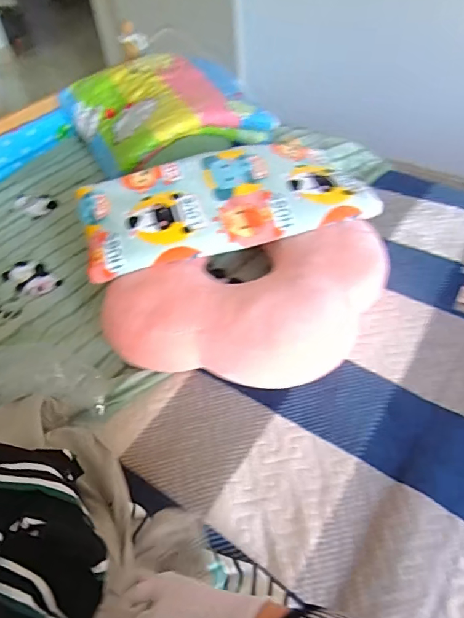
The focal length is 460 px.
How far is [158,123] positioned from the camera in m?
1.107

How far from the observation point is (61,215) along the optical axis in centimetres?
114.3

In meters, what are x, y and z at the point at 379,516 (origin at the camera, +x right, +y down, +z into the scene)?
(0.186, 0.262, 0.582)

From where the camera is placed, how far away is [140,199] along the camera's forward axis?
2.856ft

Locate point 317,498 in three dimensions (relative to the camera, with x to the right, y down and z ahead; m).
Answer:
(0.111, 0.248, 0.604)

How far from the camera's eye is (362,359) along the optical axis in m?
0.745

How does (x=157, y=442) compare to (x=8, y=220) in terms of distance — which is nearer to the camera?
(x=157, y=442)

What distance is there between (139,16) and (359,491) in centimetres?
246.4

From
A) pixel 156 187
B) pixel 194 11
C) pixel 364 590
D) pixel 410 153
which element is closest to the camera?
pixel 364 590

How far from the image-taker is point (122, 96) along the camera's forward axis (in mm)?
1247

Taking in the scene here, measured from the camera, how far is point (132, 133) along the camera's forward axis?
1149mm

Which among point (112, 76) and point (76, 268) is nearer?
point (76, 268)

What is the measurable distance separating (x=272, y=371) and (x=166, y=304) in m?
0.193

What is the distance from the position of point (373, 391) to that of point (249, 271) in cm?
35.6

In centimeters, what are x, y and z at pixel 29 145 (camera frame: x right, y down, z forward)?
(-55.5, -44.7, 126.4)

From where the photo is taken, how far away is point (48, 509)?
0.443 meters

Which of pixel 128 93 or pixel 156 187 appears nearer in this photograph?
pixel 156 187

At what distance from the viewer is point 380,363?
2.438ft

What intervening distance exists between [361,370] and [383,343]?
0.078 metres

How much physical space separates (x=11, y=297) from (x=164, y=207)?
0.365m

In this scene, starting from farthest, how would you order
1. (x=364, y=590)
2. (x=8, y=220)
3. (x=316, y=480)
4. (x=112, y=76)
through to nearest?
(x=112, y=76)
(x=8, y=220)
(x=316, y=480)
(x=364, y=590)

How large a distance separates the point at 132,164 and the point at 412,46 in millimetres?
1653

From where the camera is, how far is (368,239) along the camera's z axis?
0.846 metres
